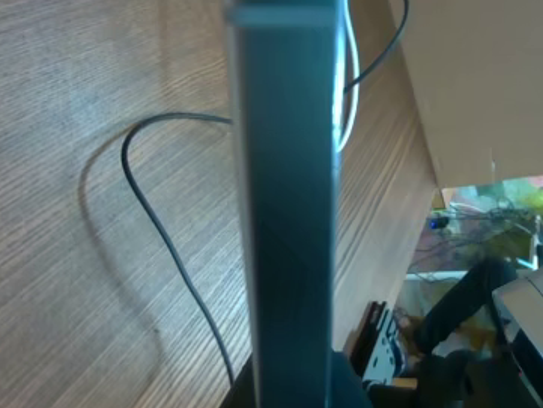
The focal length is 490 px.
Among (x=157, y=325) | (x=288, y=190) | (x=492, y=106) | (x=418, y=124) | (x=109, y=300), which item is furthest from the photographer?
(x=418, y=124)

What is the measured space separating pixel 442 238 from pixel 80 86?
2.215m

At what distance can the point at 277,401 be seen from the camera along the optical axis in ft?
0.208

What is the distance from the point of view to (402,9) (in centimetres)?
78.9

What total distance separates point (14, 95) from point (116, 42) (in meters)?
0.086

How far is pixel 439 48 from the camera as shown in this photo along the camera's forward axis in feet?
2.593

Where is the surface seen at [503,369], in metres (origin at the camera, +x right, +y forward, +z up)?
(0.082, 0.166, -0.059)

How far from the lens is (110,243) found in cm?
33.0

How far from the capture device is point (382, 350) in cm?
60.2

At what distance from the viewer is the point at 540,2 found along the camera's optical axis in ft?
2.239

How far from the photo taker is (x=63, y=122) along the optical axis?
1.018 feet

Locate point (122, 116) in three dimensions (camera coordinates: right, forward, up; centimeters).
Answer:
(-10.2, 34.6, 6.0)

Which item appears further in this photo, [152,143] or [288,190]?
[152,143]

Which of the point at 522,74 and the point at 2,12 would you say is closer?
the point at 2,12

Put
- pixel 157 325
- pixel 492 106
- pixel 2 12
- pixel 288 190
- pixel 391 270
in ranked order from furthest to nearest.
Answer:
1. pixel 492 106
2. pixel 391 270
3. pixel 157 325
4. pixel 2 12
5. pixel 288 190

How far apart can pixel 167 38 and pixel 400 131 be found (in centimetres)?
50.1

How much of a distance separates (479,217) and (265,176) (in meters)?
2.441

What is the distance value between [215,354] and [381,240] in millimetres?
362

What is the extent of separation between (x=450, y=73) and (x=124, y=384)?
710mm

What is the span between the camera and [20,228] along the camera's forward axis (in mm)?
284

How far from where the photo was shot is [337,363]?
8.7 centimetres

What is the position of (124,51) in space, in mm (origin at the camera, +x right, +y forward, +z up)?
(-103, 352, 107)

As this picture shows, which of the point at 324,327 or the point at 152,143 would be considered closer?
the point at 324,327
